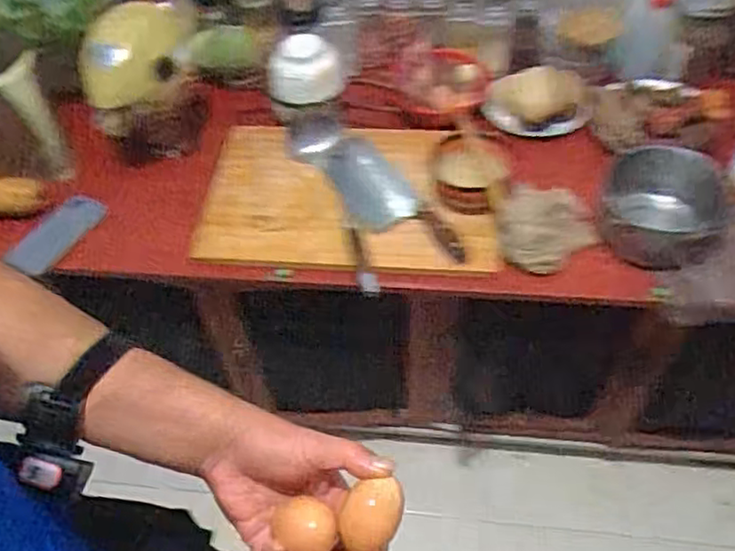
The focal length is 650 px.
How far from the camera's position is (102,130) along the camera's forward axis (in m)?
1.184

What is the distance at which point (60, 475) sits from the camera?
0.459 metres

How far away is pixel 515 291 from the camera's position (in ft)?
3.137

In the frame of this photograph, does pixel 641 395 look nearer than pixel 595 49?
No

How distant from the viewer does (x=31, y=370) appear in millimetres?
438

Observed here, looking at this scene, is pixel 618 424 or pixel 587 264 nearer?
pixel 587 264

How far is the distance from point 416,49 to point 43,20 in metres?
0.639

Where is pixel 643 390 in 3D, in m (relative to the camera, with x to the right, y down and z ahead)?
(0.568, 0.237, 1.352)

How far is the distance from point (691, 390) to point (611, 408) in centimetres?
15.9

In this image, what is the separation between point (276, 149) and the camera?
111.3 cm

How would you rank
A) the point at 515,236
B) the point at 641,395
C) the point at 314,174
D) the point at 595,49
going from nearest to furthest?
1. the point at 515,236
2. the point at 314,174
3. the point at 595,49
4. the point at 641,395

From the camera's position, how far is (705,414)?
4.376 ft

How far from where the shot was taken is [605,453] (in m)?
1.553

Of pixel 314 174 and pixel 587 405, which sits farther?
pixel 587 405

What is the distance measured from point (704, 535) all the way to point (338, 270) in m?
1.103

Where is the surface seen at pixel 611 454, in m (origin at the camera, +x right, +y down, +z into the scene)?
(0.574, 0.422, 1.549)

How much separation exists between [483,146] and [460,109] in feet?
0.249

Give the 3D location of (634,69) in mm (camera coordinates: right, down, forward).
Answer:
(502, -388, 1239)

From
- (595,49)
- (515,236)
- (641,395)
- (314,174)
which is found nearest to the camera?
(515,236)

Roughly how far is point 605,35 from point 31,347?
3.844ft

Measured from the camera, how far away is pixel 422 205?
3.335 ft

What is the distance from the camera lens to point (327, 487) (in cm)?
48.6

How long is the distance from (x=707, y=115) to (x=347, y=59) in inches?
25.05
